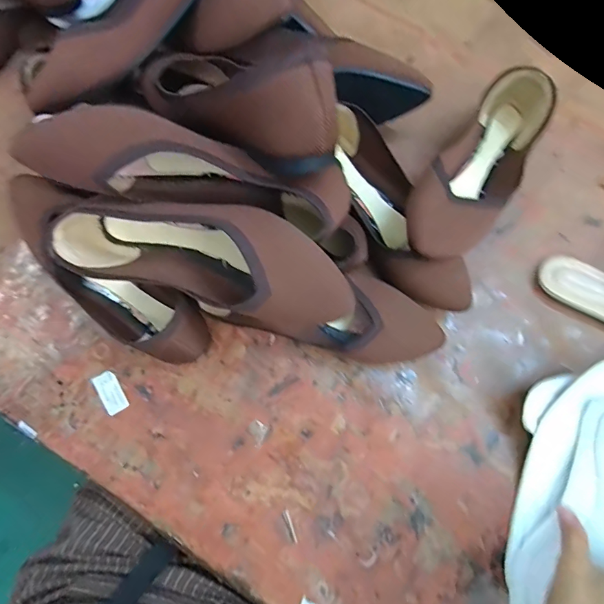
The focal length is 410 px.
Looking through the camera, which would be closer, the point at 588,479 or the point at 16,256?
the point at 588,479

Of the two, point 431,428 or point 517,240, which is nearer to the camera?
point 431,428

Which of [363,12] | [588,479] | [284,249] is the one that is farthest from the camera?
[363,12]

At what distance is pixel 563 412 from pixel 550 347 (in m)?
0.070

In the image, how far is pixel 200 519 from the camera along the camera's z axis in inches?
14.74

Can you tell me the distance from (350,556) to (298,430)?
0.385ft

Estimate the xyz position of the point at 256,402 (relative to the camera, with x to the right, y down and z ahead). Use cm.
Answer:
(-4.3, 9.7, 40.0)

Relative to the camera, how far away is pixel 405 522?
1.248 ft

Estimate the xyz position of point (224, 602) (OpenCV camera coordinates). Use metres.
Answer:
(-0.077, 0.299, 0.413)

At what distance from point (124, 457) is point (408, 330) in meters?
0.293

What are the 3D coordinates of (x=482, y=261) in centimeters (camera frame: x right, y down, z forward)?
(19.3, -4.3, 44.4)

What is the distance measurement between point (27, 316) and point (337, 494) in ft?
1.149

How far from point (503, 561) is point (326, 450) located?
0.183 metres

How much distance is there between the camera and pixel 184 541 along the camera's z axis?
14.60 inches

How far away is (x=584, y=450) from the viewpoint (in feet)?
1.217

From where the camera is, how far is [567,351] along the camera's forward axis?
41.9 centimetres

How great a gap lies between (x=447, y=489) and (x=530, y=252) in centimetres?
25.6

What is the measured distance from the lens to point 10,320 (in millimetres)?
416

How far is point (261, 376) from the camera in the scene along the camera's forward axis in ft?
1.327

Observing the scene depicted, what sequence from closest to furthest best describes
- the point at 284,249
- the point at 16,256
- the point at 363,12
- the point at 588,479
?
the point at 284,249 → the point at 588,479 → the point at 16,256 → the point at 363,12

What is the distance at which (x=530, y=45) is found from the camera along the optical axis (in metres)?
0.511

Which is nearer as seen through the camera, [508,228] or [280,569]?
[280,569]

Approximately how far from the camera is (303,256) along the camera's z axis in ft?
0.987
